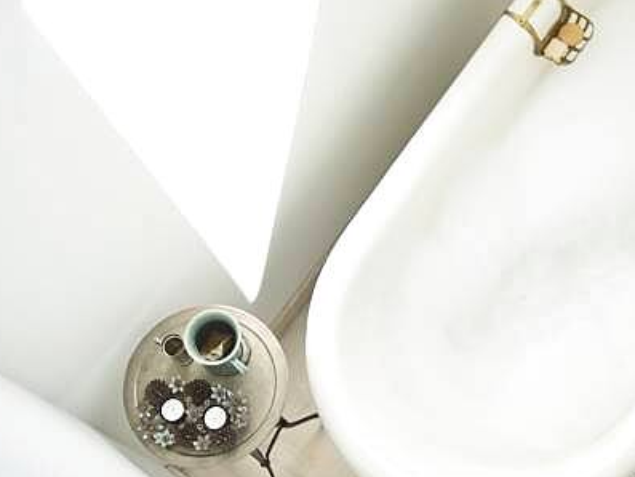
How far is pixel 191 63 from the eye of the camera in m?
1.77

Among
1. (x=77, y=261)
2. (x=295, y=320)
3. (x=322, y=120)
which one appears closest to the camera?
(x=77, y=261)

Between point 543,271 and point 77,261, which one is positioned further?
point 543,271

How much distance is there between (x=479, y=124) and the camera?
2.46m

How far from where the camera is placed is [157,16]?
1644mm

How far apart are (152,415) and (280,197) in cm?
50

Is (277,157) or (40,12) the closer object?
(40,12)

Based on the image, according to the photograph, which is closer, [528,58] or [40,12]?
[40,12]

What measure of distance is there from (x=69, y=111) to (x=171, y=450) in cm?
62

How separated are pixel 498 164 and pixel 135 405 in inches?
37.1

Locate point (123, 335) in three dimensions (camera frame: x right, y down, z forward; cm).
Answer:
(-31, 16, 209)

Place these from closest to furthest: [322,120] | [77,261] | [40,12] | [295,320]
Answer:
[40,12]
[77,261]
[322,120]
[295,320]

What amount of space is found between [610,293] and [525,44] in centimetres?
53

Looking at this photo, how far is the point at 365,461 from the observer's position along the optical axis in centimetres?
213

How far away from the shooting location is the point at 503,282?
2452 millimetres

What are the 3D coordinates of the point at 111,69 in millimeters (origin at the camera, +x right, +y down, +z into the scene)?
(-259, -214, 1636)

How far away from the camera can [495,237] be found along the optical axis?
97.6 inches

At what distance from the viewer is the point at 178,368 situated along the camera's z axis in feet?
6.67

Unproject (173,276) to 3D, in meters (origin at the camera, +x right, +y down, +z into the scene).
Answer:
(-0.23, 0.06, 2.10)

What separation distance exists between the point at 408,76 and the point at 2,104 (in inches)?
46.3

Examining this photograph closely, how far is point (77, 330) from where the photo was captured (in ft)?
6.41

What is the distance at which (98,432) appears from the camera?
6.75 ft

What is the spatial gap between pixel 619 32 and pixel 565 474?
1032mm
